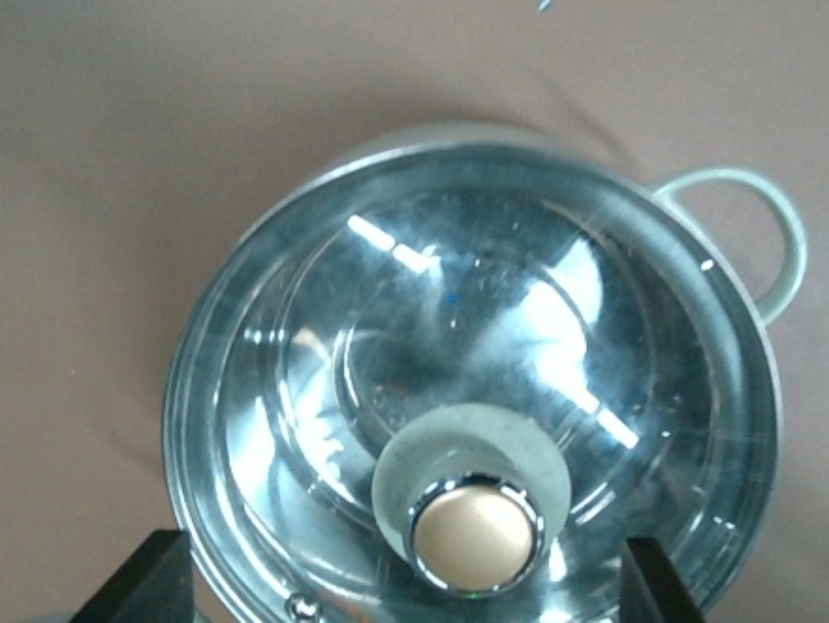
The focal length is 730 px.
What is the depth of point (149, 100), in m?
0.38
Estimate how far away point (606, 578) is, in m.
0.31
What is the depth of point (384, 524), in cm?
24.9
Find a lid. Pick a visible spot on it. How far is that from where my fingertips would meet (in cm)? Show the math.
Where the fingertips would meet: pixel (407, 575), depth ~ 16.4 cm
Lid: pixel (487, 320), depth ~ 36.6 cm
Forward = object depth - fingertip depth = 36.6 - 16.4 = 20.2 cm
Right of the fingertips ~ 2.8 cm
Down from the fingertips ~ -5.2 cm
Distance = sqrt(forward**2 + right**2 + down**2) = sqrt(20.2**2 + 2.8**2 + (-5.2)**2) = 21.0 cm
